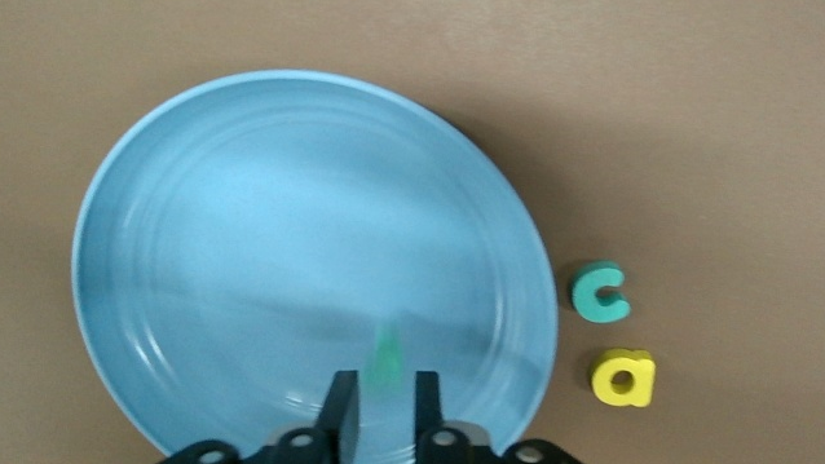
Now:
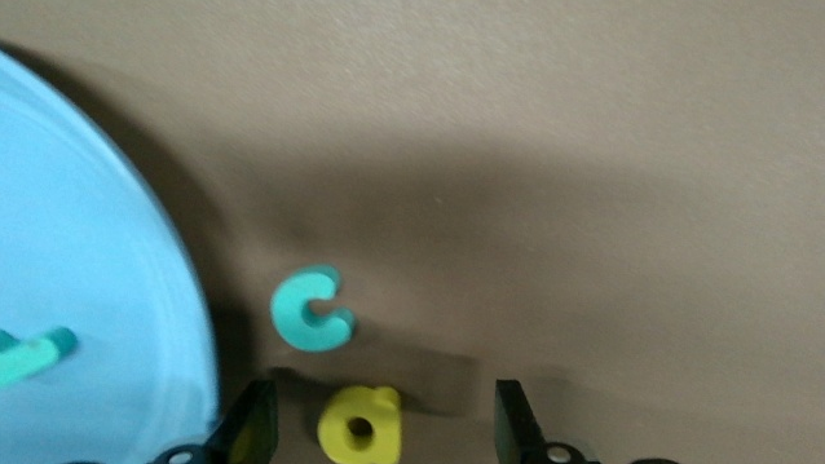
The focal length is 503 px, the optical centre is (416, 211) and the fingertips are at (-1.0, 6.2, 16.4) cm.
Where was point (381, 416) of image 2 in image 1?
[640, 370]
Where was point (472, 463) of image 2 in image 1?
[709, 409]
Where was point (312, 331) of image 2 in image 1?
[603, 308]
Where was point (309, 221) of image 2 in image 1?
[605, 228]
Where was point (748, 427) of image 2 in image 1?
out of view
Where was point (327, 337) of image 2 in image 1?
[611, 314]
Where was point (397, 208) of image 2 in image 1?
[672, 222]
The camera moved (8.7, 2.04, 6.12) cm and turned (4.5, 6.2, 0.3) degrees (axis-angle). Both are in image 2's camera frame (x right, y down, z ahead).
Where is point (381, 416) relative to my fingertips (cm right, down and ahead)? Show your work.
Match in image 1: (640, 370)
Lens distortion: small
Without the rotation = (640, 370) rotated by (-4.5, -6.2, -0.3) degrees = (584, 406)
Parallax in x = 584 - 381 = 203 px
Pixels from centre = 584 - 416 = 168 px
Depth = (focal length * move right - pixels from centre * move ahead) / parallax = (503 * 8.7 - 168 * 6.12) / 203 = (4376.1 - 1028.16) / 203 = 3347.94 / 203 = 16.5 cm
Right of the camera = (x - centre x) * depth / focal length = (381 - 416) * 16.5 / 503 = -1.1 cm
Down from the camera = (y - centre y) * depth / focal length = (416 - 211) * 16.5 / 503 = 6.7 cm
Offset = (right, down, depth) - fingertips = (-1.1, 6.7, 16.5) - (-1.0, 6.2, 16.4) = (-0.1, 0.5, 0.1) cm
Between the fingers? yes
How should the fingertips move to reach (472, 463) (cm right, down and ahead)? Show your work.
Match in image 1: (709, 409)
Lens distortion: small
Without the rotation = (709, 409) rotated by (-4.5, -6.2, -0.3) degrees = (650, 442)
Parallax in x = 650 - 472 = 178 px
Pixels from centre = 650 - 416 = 234 px
Depth = (focal length * move right - pixels from centre * move ahead) / parallax = (503 * 8.7 - 234 * 6.12) / 178 = (4376.1 - 1432.08) / 178 = 2944.02 / 178 = 16.5 cm
Right of the camera = (x - centre x) * depth / focal length = (472 - 416) * 16.5 / 503 = 1.8 cm
Down from the camera = (y - centre y) * depth / focal length = (463 - 211) * 16.5 / 503 = 8.3 cm
Offset = (right, down, depth) - fingertips = (1.8, 8.3, 16.5) - (-1.0, 6.2, 16.4) = (2.8, 2.1, 0.1) cm
Between the fingers? no
